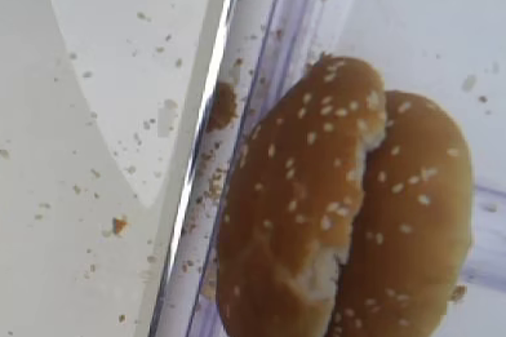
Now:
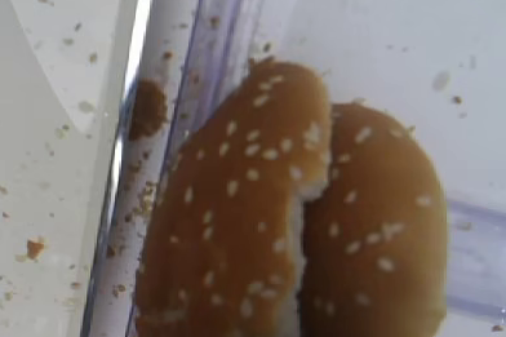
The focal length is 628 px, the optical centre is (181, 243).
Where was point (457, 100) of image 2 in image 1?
[483, 99]
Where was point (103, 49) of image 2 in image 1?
[188, 56]
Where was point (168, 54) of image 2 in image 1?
[240, 61]
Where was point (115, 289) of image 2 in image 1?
[185, 264]
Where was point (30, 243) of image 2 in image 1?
[115, 220]
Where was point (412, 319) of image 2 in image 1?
[444, 244]
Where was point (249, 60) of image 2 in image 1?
[307, 64]
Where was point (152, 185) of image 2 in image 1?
[221, 171]
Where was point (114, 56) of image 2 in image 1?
[196, 61]
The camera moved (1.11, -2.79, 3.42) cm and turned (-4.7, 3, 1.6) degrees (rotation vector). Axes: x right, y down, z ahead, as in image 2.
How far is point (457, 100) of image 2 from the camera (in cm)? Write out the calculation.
In image 1: (483, 99)
Lens distortion: small
With the camera's turn undone = (483, 99) rotated by (4.7, -3, -1.6) degrees = (445, 40)
Parallax in y = 40 - 100 = -60 px
Pixels from centre = 40 - 243 = -203 px
Depth = (focal length · move down - pixels from centre · move ahead) / parallax = (628 · (-2.79) - (-203) · 3.42) / (-60) = (-1752.12 - (-694.26)) / (-60) = -1057.86 / (-60) = 17.6 cm
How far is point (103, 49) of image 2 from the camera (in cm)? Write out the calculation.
In image 1: (188, 56)
Lens distortion: small
With the camera's turn undone = (188, 56) rotated by (4.7, -3, -1.6) degrees = (149, -2)
Parallax in y = -2 - 49 = -51 px
Pixels from centre = -2 - 243 = -245 px
Depth = (focal length · move down - pixels from centre · move ahead) / parallax = (628 · (-2.79) - (-245) · 3.42) / (-51) = (-1752.12 - (-837.9)) / (-51) = -914.22 / (-51) = 17.9 cm
